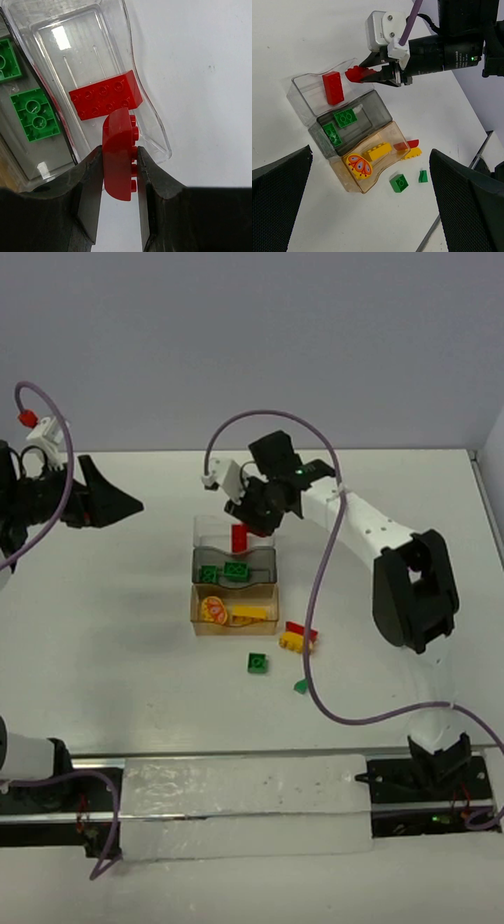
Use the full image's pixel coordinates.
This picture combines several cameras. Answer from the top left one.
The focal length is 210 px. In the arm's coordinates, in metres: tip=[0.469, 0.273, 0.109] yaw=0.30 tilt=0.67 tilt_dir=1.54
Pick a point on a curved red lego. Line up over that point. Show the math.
Curved red lego: pixel (118, 162)
Where the gripper would land: (120, 150)
Gap right in the picture: about -0.004 m
Gap up in the picture: about -0.003 m
Picture right, in the arm's axes = (cos(yaw), sin(yaw)) = (cos(0.30), sin(0.30)) = (0.955, 0.296)
Picture up, in the arm's axes = (-sin(yaw), cos(yaw)) = (-0.296, 0.955)
Move = gap right * picture right + gap up * picture up = -0.004 * (0.955, 0.296) + (-0.003) * (-0.296, 0.955) = (-0.003, -0.004) m
Target = tip + move = (0.469, 0.273) + (-0.003, -0.004) = (0.466, 0.269) m
Distance to move = sqrt((-0.003)^2 + (-0.004)^2) = 0.005 m
Lined up before the move (within 0.02 m)? 0.005 < 0.02, so yes
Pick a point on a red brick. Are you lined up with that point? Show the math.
Red brick: pixel (105, 96)
Where the gripper would land: (120, 150)
Gap right in the picture: about -0.003 m
Gap up in the picture: about 0.034 m
Picture right, in the arm's axes = (cos(yaw), sin(yaw)) = (cos(0.30), sin(0.30)) = (0.955, 0.296)
Picture up, in the arm's axes = (-sin(yaw), cos(yaw)) = (-0.296, 0.955)
Move = gap right * picture right + gap up * picture up = -0.003 * (0.955, 0.296) + 0.034 * (-0.296, 0.955) = (-0.013, 0.032) m
Target = tip + move = (0.469, 0.273) + (-0.013, 0.032) = (0.456, 0.305) m
Distance to move = sqrt((-0.013)^2 + 0.032^2) = 0.035 m
Lined up (within 0.02 m)? 0.035 >= 0.02, so no
